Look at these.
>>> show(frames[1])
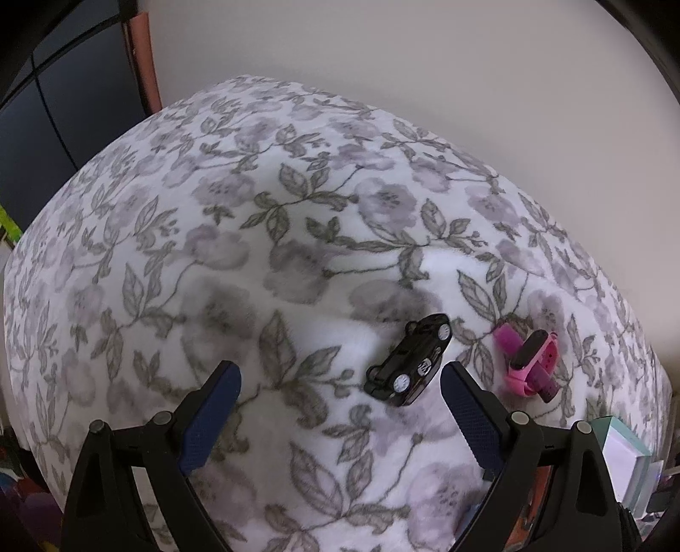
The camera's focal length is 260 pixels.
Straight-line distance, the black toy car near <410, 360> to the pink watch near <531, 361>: 10.1 centimeters.
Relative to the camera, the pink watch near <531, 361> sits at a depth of 15.2 centimeters.
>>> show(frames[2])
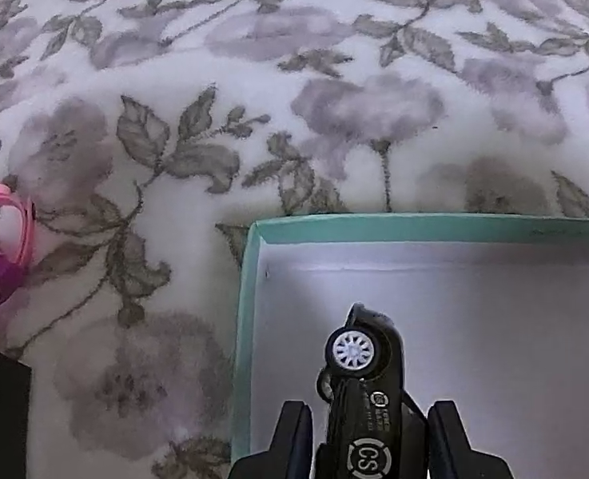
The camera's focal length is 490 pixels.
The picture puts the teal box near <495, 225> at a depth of 17.0 centimeters.
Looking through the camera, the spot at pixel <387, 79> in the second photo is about 23.9 centimeters away.
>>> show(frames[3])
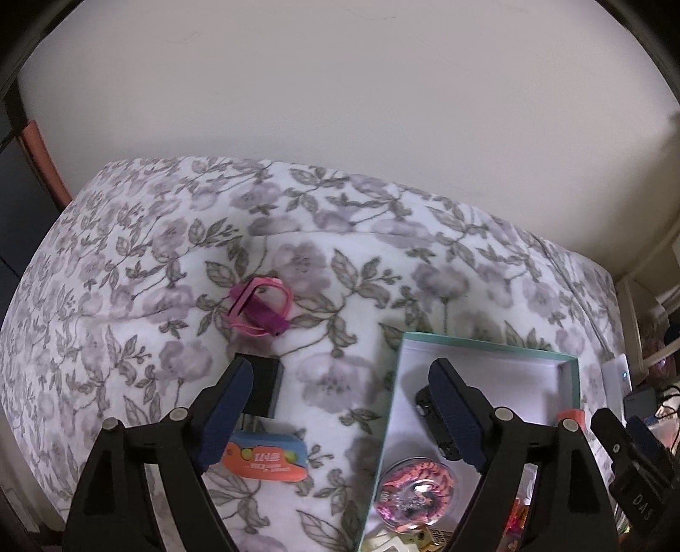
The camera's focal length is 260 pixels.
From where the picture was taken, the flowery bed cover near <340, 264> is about 29.0 centimeters away.
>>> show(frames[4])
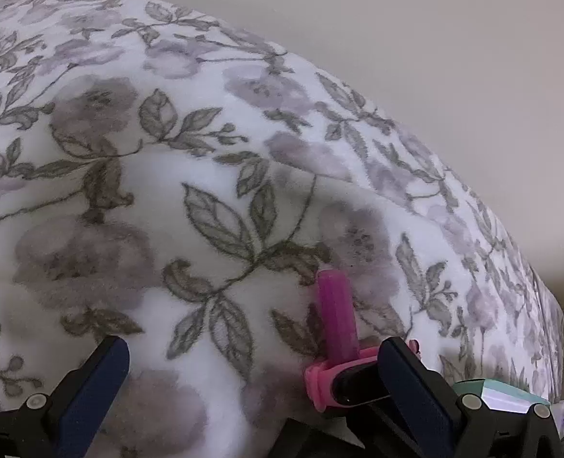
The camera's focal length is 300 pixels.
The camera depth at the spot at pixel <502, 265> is 28.9 centimeters.
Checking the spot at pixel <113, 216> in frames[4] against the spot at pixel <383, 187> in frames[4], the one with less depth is the spot at pixel <113, 216> in frames[4].
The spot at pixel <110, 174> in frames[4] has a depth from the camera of 14.4 centimeters.
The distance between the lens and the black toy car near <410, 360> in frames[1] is 15.2 centimeters.
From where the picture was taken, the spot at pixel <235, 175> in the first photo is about 25.1 centimeters away.
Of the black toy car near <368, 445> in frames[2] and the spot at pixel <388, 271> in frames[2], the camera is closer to the black toy car near <368, 445> in frames[2].
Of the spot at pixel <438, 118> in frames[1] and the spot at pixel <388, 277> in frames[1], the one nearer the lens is the spot at pixel <388, 277> in frames[1].
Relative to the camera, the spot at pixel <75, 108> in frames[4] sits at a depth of 15.3 centimeters.
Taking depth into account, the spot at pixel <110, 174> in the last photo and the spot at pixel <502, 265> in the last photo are 40.2 centimeters apart.
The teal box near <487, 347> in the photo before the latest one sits 22.3 centimeters from the camera.
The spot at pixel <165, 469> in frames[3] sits 4.5 centimeters from the camera.
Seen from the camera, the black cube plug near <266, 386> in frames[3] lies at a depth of 19.9 centimeters.
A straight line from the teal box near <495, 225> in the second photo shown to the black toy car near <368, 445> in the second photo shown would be 10.3 centimeters long.
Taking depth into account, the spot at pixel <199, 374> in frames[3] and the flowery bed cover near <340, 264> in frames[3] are 19.2 centimeters apart.
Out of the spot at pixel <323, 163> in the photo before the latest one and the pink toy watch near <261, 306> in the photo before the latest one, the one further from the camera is the spot at pixel <323, 163> in the photo before the latest one.
